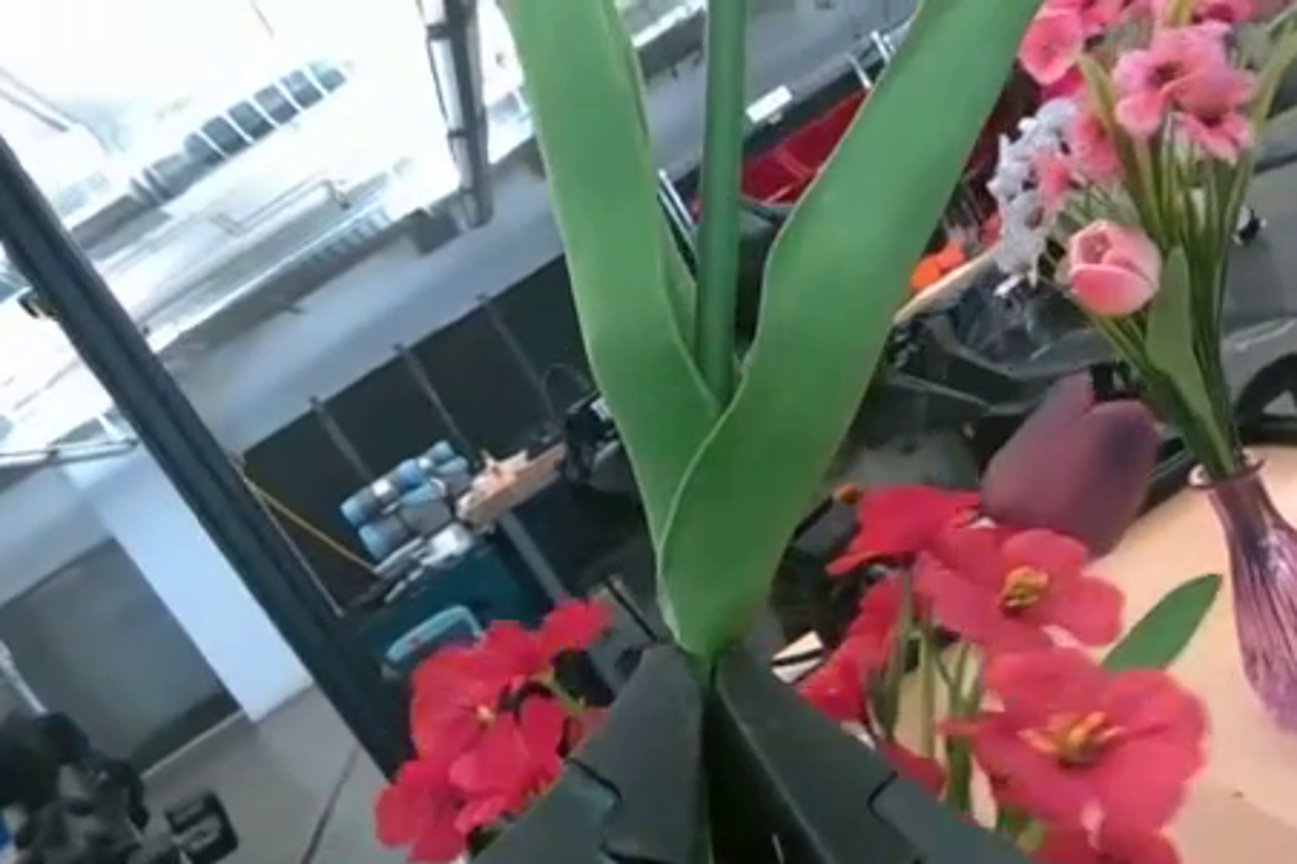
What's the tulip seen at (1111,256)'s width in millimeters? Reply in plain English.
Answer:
A gripper closing on the tulip seen at (1111,256) needs an opening of about 37 mm.
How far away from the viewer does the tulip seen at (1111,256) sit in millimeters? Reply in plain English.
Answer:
The tulip seen at (1111,256) has a depth from the camera of 370 mm.
